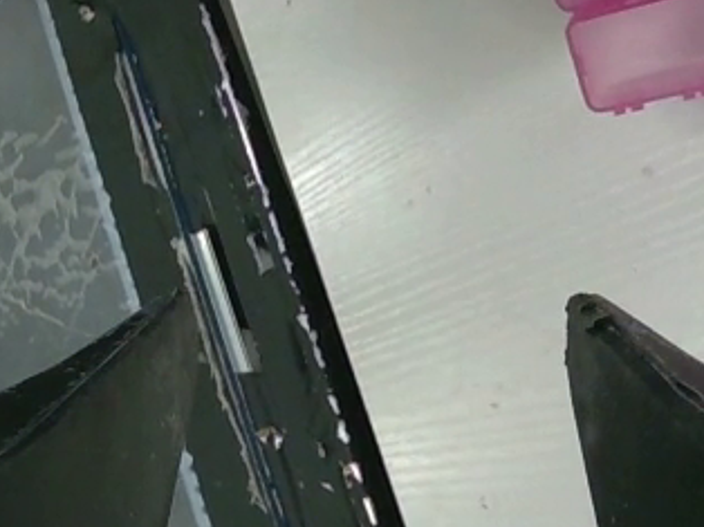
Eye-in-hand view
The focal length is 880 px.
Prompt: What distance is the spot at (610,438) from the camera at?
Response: 12.2 centimeters

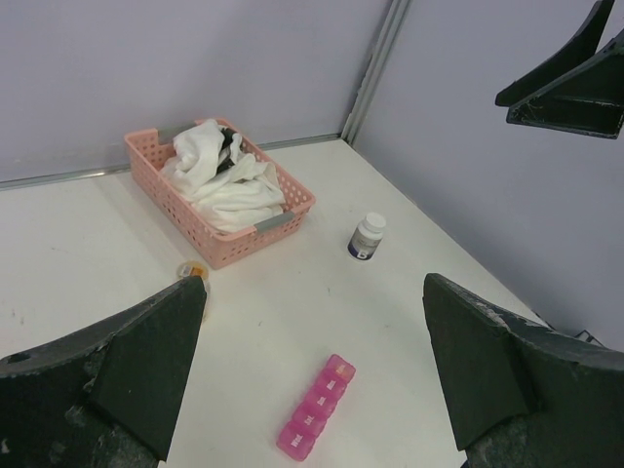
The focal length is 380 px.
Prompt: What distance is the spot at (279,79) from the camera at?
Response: 81.9 centimeters

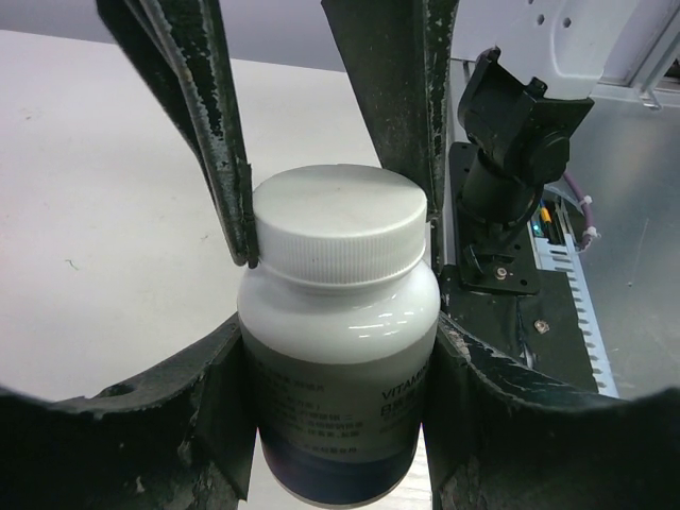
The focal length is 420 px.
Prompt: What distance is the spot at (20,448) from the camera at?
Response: 3.9 centimeters

